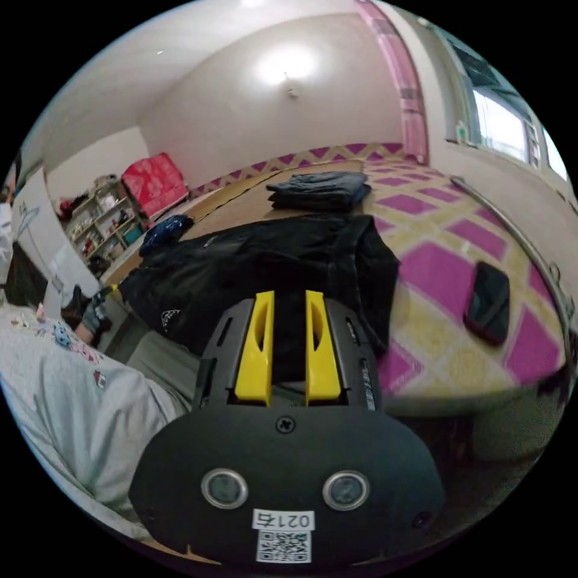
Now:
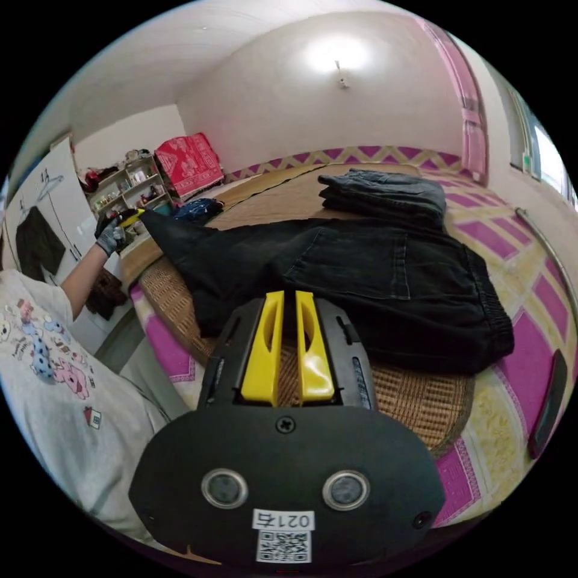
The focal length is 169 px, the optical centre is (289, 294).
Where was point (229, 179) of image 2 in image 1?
[193, 195]
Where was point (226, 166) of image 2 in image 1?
[190, 183]
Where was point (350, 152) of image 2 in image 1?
[302, 156]
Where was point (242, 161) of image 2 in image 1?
[204, 176]
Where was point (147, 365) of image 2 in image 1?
[150, 354]
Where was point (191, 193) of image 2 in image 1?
[159, 213]
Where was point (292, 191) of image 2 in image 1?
[250, 200]
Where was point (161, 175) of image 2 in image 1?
[129, 198]
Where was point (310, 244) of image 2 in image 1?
[259, 234]
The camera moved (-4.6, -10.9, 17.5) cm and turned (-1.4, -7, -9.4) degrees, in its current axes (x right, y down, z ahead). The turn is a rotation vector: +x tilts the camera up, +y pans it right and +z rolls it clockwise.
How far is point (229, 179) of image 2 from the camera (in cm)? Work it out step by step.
Same point in image 1: (193, 195)
Lens distortion: too large to triangulate
Depth by eye ≈ 290.4 cm
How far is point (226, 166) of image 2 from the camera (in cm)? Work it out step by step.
Same point in image 1: (190, 183)
Lens distortion: too large to triangulate
Depth by eye ≈ 267.4 cm
